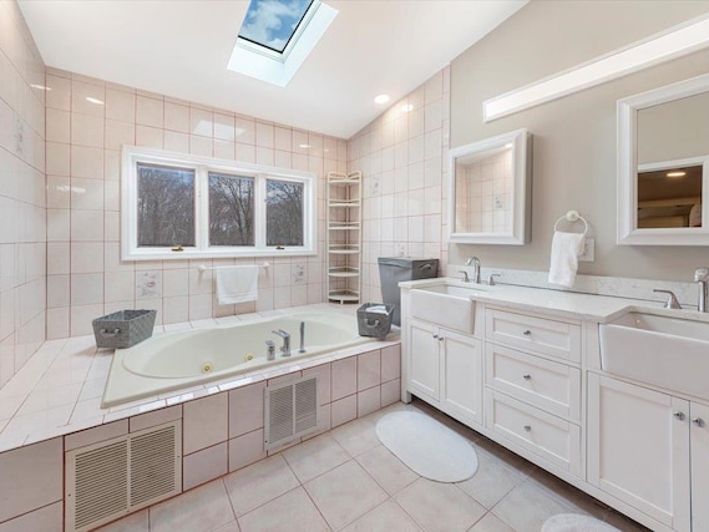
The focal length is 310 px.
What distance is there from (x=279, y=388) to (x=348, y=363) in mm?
451

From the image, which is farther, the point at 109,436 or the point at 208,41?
the point at 208,41

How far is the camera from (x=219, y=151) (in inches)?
110

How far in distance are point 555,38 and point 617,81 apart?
49 cm

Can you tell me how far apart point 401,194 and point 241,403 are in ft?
7.00

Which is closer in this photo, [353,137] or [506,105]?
[506,105]

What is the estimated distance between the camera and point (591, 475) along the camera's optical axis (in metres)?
1.29

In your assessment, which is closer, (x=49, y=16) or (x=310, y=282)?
(x=49, y=16)

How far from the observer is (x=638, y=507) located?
3.82 feet

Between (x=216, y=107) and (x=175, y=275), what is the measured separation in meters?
1.50

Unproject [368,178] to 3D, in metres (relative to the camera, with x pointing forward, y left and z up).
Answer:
(3.29, -0.14, 0.92)

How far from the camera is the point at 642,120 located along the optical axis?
1.49m

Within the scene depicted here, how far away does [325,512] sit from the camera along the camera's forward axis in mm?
1323

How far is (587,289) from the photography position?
172 cm

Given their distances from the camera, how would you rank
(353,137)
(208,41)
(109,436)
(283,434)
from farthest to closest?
1. (353,137)
2. (208,41)
3. (283,434)
4. (109,436)

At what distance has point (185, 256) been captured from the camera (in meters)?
2.68

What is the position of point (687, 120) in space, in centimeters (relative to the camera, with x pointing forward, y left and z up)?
(139, -146, 64)

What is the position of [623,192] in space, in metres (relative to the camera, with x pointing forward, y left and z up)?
(1.55, -1.32, 0.36)

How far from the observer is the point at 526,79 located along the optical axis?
1.99 meters

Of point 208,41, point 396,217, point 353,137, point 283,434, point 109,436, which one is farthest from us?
point 353,137

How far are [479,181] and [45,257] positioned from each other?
3.06 meters

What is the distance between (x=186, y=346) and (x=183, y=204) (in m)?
1.25

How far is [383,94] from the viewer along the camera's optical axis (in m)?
2.76
